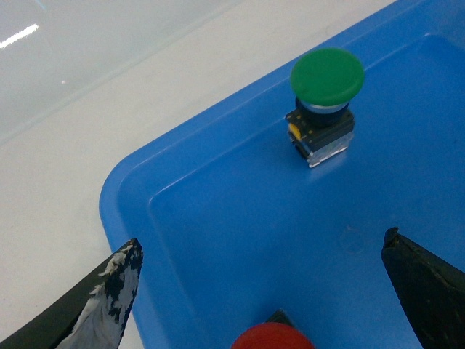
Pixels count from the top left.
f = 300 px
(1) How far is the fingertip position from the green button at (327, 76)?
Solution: approx. 0.101 m
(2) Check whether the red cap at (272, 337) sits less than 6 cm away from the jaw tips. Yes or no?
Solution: yes
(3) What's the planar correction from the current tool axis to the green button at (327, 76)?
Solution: right 0.037 m, then up 0.040 m
